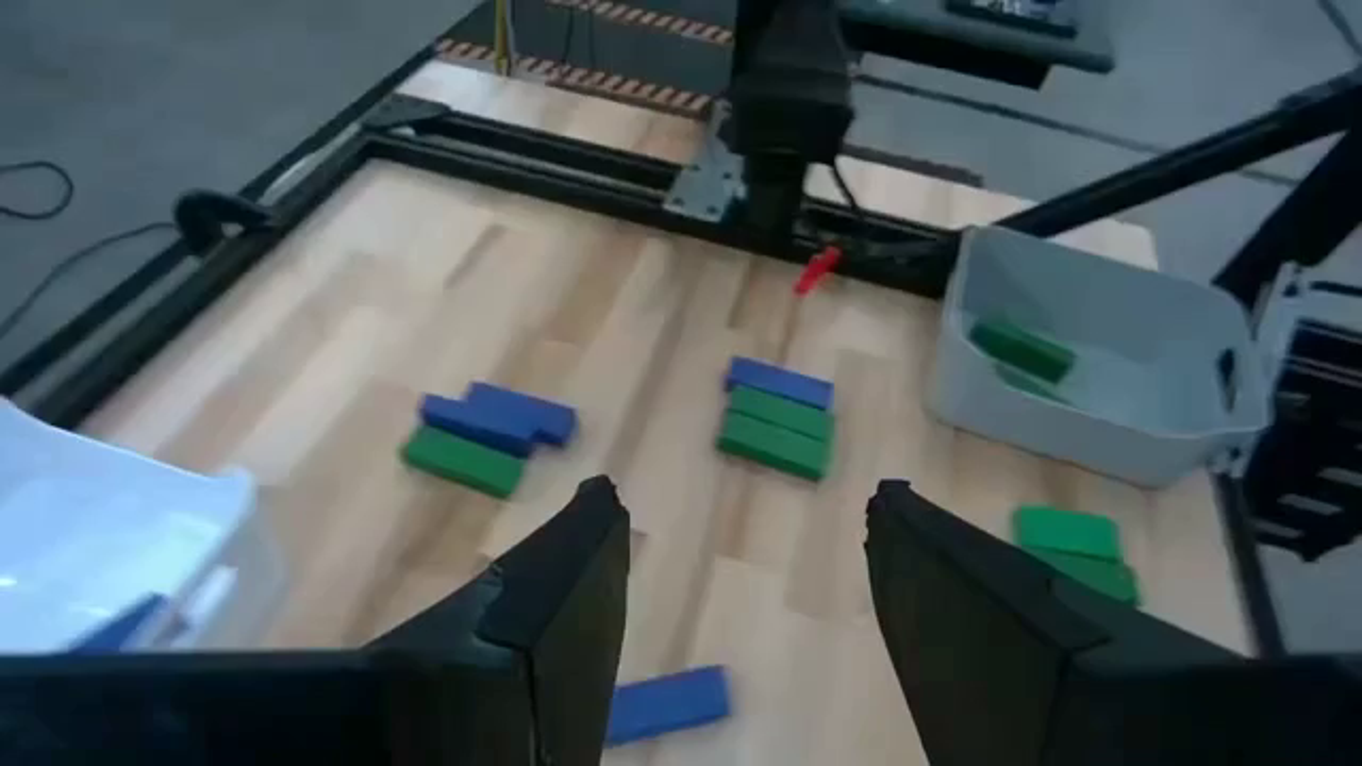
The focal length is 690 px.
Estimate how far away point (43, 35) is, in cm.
233.5
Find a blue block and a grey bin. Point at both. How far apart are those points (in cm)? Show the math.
Blue block: at (754, 373), depth: about 48.7 cm
Grey bin: at (1160, 405), depth: about 51.2 cm
Gap in the image plane: about 30.9 cm
Depth gap = 51.2 - 48.7 = 2.5 cm
Total distance = sqrt(gap in the image plane^2 + depth gap^2) = sqrt(30.9^2 + 2.5^2) = 31.0 cm
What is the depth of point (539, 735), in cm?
6.2
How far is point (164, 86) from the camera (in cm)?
220.6
